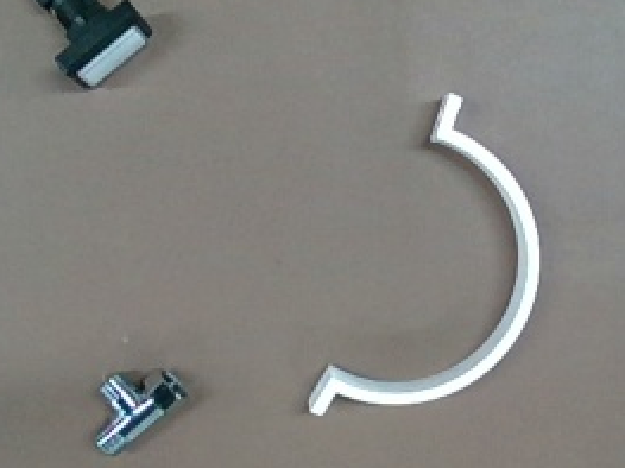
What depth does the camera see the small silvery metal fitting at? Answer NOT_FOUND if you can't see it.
0.520 m

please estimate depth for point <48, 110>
0.528 m

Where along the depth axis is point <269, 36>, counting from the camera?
0.529 m

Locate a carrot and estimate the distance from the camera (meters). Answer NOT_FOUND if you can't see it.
NOT_FOUND

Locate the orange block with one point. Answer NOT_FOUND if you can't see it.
NOT_FOUND

